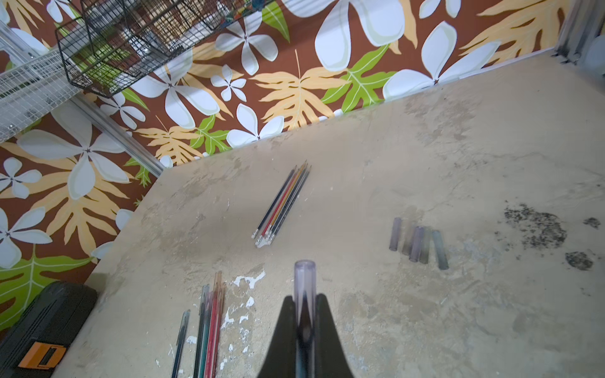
From where the camera stands, is the point at (417, 84) or the point at (201, 298) closer?
Answer:
the point at (201, 298)
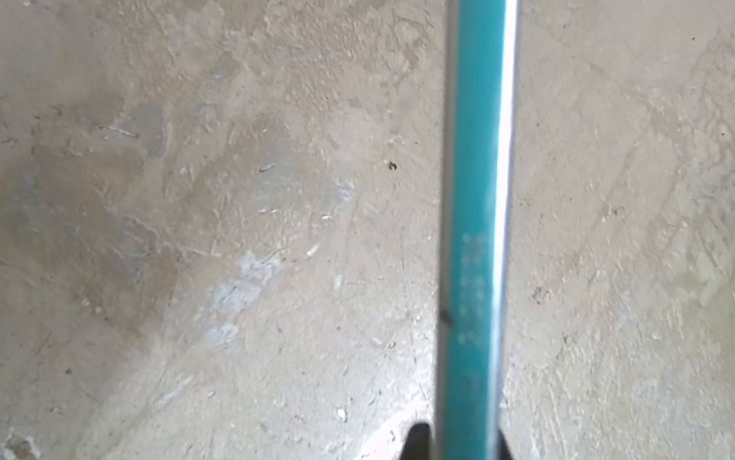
From where the camera stands, is the point at (602, 111) or the point at (30, 30) closer?
Answer:
the point at (30, 30)
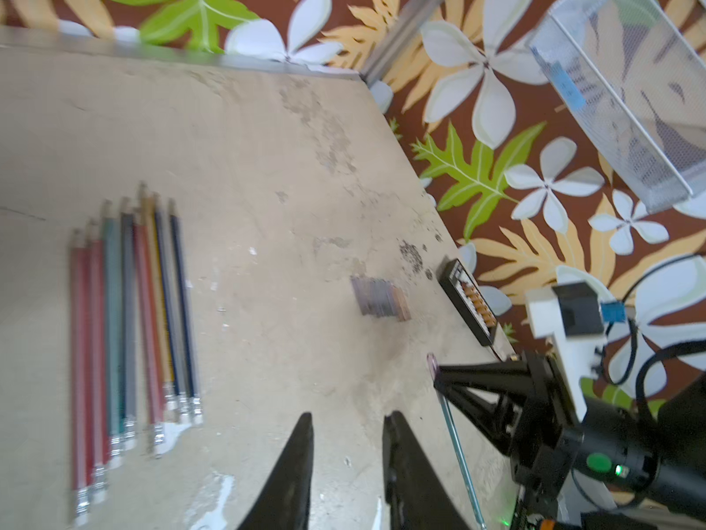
From where the camera stands, is the point at (178, 377) or the point at (283, 245) closer?
Answer:
the point at (178, 377)
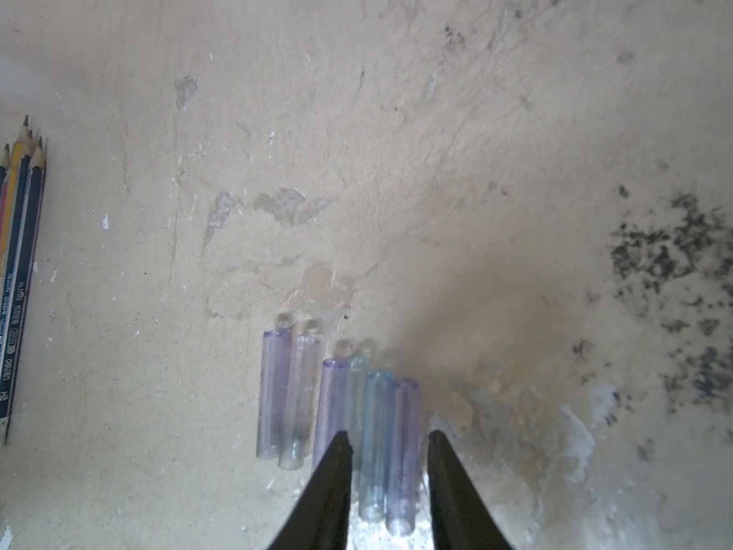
From where the camera stands, is the point at (562, 217) or the point at (342, 24) closer?
Answer:
the point at (562, 217)
